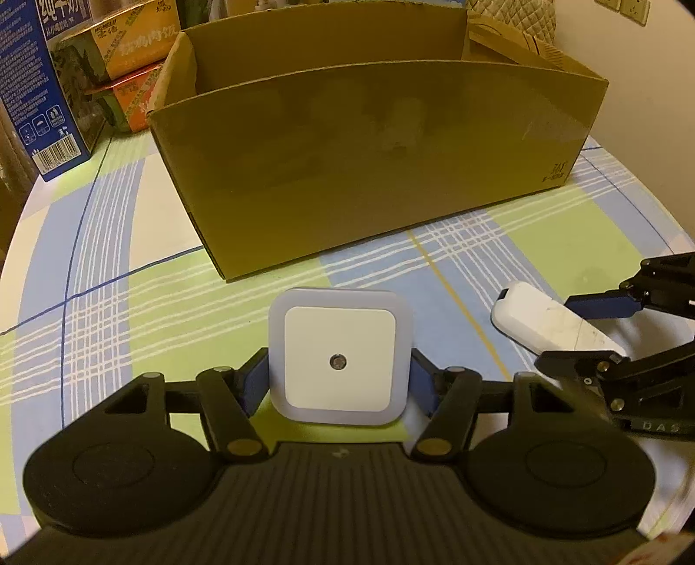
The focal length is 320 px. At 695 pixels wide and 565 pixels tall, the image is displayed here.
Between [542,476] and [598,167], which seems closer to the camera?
[542,476]

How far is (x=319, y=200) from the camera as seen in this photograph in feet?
0.59

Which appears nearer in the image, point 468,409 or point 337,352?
point 468,409

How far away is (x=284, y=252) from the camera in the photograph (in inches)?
8.11

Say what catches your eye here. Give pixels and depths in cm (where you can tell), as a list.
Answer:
- square white night light (340,357): 13.5 cm
- checked tablecloth (109,296): 20.3 cm
- blue milk carton (33,87)
- long brown cardboard box (378,174): 17.7 cm

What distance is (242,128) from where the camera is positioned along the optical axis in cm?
12.7

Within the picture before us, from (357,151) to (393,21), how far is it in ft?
0.81

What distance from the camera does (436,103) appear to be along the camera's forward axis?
0.15 meters

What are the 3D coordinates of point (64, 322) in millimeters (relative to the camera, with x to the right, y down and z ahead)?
(-222, 37, 188)

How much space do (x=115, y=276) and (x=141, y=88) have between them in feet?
0.79

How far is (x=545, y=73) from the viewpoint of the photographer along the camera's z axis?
5.63 inches

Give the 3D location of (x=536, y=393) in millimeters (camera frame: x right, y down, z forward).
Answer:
(57, 35, 78)

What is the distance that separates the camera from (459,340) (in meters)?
0.18

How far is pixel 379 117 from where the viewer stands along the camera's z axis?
145mm

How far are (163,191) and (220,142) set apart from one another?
181 mm

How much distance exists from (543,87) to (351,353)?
0.655ft

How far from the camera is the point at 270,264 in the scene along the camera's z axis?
0.21 meters

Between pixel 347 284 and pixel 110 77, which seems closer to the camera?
pixel 347 284
